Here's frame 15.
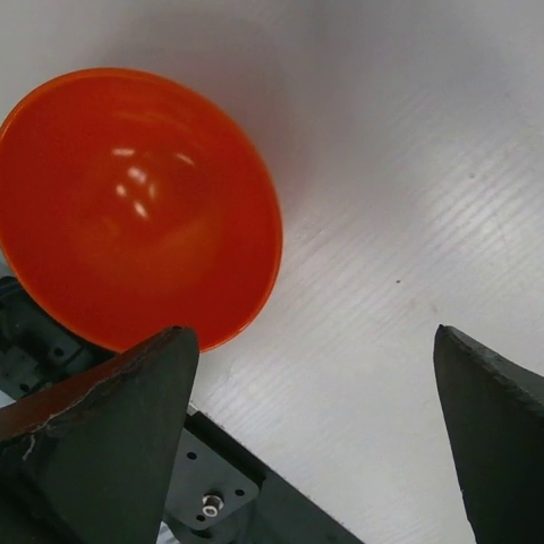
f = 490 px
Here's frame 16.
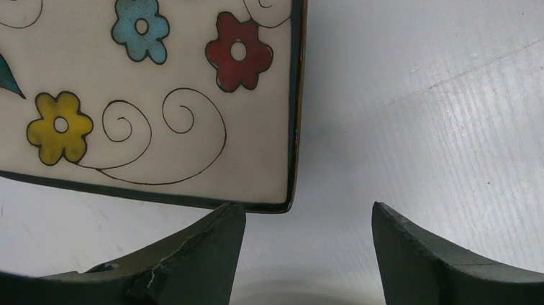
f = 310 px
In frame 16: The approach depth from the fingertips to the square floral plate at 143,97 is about 6.9 centimeters.
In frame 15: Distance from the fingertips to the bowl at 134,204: 11.9 centimeters.
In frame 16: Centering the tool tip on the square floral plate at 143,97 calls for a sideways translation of 9.6 centimeters left.
